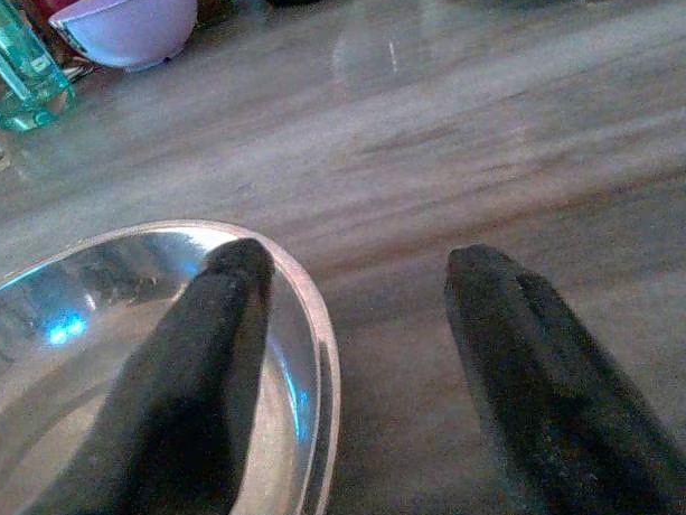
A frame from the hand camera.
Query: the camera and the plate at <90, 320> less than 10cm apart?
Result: No
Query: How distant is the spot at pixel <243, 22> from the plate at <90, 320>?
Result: Roughly 36.0cm
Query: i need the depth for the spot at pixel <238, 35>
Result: Roughly 40.2cm
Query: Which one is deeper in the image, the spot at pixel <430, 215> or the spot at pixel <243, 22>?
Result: The spot at pixel <243, 22>
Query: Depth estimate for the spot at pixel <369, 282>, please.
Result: Roughly 14.1cm
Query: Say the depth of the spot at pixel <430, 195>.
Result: Roughly 16.5cm
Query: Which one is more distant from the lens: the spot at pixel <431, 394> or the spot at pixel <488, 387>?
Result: The spot at pixel <431, 394>
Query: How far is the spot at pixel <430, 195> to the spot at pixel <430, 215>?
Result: Roughly 1.2cm
